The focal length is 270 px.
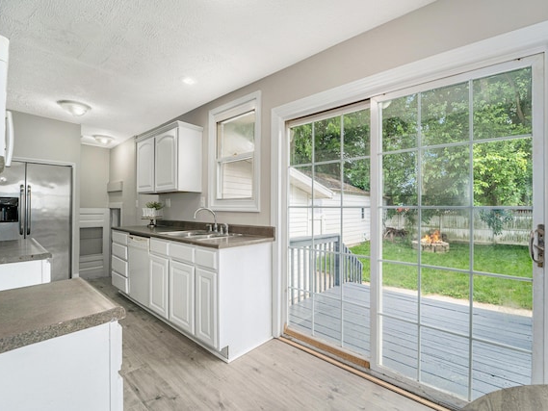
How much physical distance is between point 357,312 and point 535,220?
123cm

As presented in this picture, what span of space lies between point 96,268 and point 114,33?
407 centimetres

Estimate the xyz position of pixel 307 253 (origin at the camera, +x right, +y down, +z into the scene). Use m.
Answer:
(0.30, 0.43, 2.39)

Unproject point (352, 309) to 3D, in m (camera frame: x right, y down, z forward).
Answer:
(0.61, 0.81, 2.09)

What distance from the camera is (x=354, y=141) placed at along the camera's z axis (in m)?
2.09

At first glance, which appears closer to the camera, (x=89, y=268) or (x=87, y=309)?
(x=87, y=309)

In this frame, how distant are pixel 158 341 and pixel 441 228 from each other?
2.44 metres

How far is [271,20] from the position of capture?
1.82 meters

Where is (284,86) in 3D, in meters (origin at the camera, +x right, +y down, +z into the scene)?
(0.10, -1.08, 2.45)

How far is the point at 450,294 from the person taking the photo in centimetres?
162

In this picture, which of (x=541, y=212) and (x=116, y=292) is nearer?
(x=541, y=212)

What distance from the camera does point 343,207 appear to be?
2.15 meters

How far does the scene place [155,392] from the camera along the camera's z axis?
1.77m

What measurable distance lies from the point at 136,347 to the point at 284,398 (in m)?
1.37

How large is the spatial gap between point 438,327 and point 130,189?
479 cm

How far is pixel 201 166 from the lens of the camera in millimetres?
3396

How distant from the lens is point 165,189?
11.3 feet

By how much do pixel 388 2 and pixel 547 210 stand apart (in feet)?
4.80

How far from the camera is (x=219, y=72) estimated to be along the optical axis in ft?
8.25

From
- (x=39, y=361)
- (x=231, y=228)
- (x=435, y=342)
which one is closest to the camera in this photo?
(x=39, y=361)

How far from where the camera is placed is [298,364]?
6.72 feet

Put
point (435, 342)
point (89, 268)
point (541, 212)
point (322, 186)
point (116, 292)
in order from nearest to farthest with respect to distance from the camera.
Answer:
1. point (541, 212)
2. point (435, 342)
3. point (322, 186)
4. point (116, 292)
5. point (89, 268)

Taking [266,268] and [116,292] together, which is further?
[116,292]
